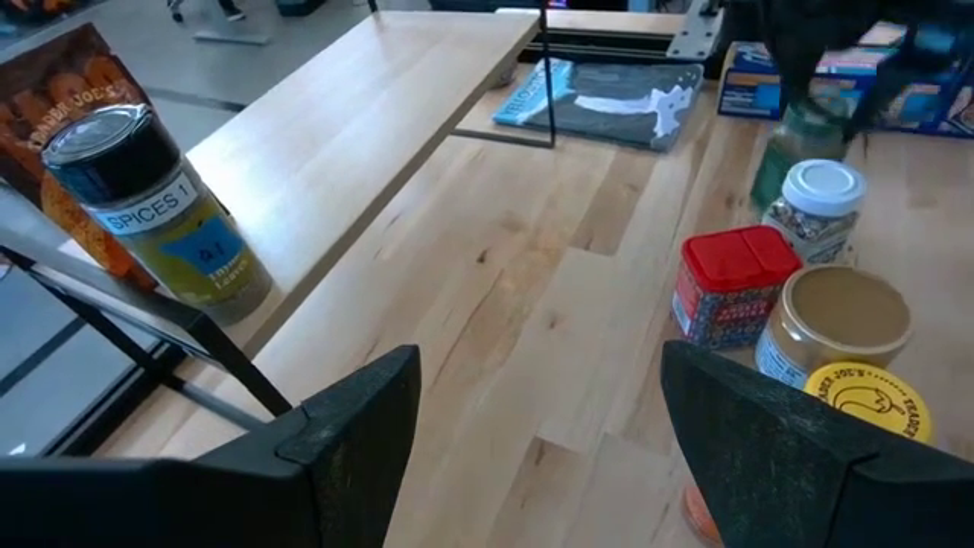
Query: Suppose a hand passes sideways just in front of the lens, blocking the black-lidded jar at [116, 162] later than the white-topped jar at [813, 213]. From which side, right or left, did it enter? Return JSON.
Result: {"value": "right"}
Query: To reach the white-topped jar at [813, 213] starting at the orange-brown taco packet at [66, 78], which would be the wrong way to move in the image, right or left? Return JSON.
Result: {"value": "left"}
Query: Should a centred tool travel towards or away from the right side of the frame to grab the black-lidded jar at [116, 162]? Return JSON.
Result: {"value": "away from"}
